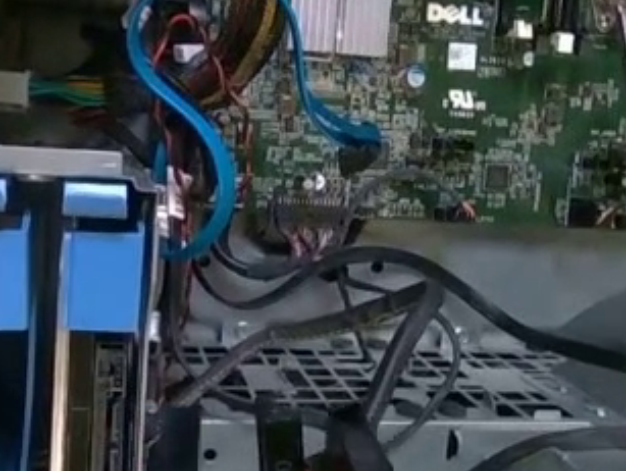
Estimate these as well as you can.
Prompt: What's the camera depth reading for the perforated metal cage @ x=512, y=396? In cm, please. Digits only. It may not be in the frame, in which case answer None.
Response: 34.2

